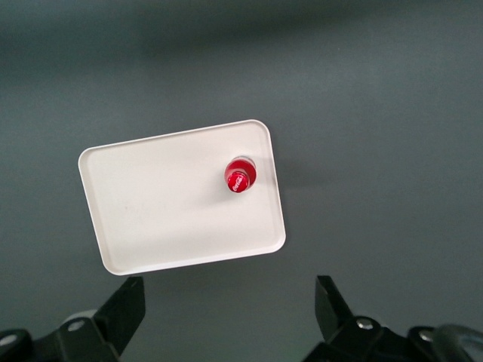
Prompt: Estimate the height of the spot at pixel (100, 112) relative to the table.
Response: 0.0 cm.

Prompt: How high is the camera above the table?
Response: 57.6 cm.

